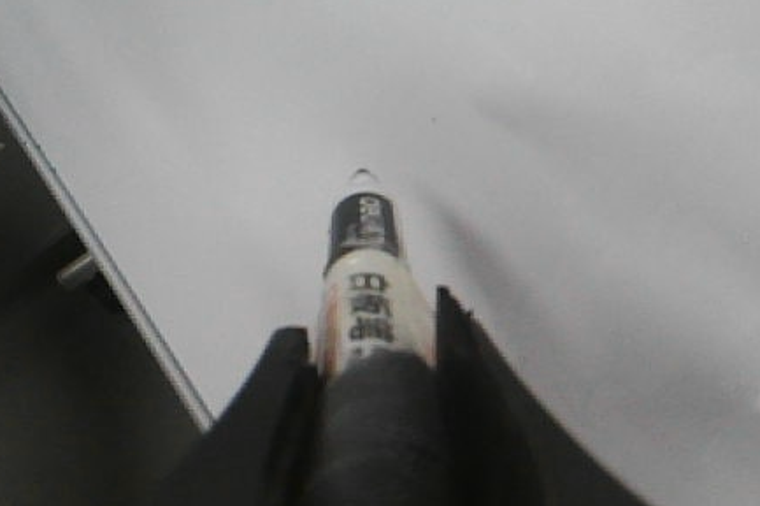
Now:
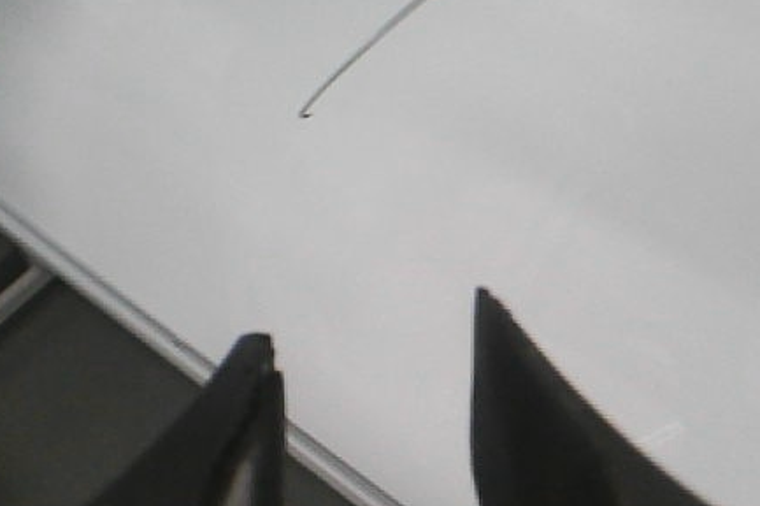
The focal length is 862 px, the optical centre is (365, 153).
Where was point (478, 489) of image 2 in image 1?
on the gripper
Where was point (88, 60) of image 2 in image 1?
[184, 147]
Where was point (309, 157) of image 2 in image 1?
hidden
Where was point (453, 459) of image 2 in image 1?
out of view
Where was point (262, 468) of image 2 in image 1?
on the gripper
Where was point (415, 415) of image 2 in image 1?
out of view
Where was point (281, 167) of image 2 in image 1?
hidden
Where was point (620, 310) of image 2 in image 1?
out of view
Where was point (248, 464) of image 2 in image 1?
on the gripper
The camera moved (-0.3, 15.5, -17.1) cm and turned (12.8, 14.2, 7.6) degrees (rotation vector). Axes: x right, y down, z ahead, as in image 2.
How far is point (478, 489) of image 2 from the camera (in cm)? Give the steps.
Match in image 1: it moves with the camera, so can't triangulate
Depth ≈ 11.0 cm
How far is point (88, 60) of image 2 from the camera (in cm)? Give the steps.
Match in image 1: (184, 147)
Lens distortion: small
With the camera's turn undone = (184, 147) rotated by (-12.8, -14.2, -7.6) degrees = (-51, 394)
Shift in y = 394 − 60 = 334 px
Pixels from centre = 394 − 153 = 241 px
Depth = (focal length × move down − pixels from centre × move ahead) ÷ shift = (862 × 15.5 − 241 × (-17.1)) ÷ 334 = (13361 − (-4121.1)) ÷ 334 = 17482.1 ÷ 334 = 52.3 cm
